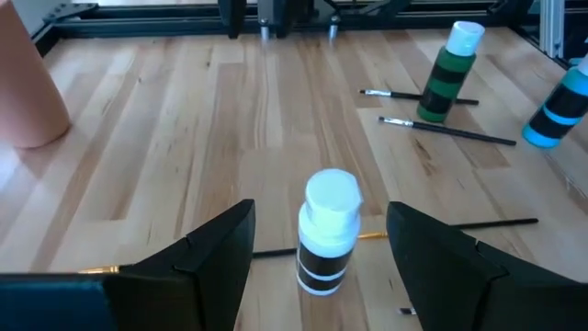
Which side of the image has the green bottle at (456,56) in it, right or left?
Right
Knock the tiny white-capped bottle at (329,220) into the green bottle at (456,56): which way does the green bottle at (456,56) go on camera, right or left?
Right
